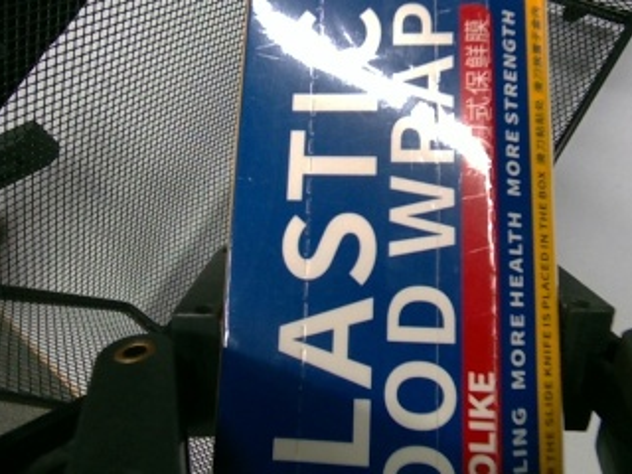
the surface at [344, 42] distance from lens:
0.076 m
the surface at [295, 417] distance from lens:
0.067 m
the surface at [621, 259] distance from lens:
0.207 m
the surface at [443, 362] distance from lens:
0.065 m
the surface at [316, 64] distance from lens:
0.076 m
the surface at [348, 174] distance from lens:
0.072 m
